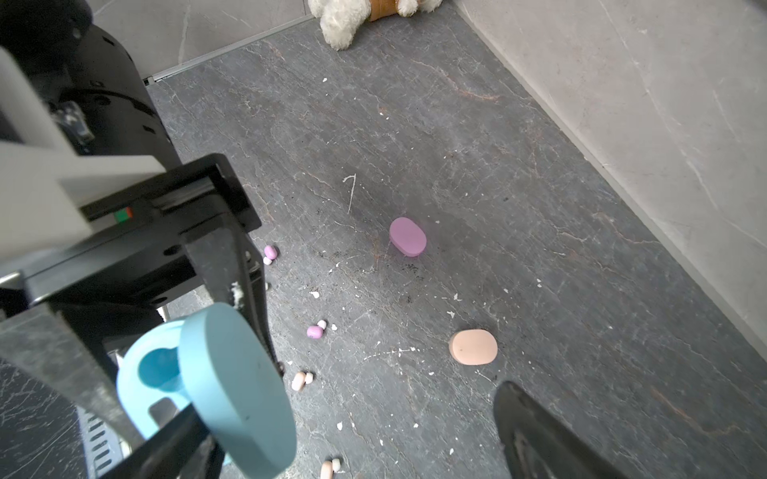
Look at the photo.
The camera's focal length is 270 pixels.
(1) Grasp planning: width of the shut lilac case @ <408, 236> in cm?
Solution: 6.0 cm.
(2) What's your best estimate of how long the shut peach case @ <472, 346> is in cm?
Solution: 6.4 cm.
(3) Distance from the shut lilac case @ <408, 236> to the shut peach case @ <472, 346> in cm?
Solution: 16.1 cm.
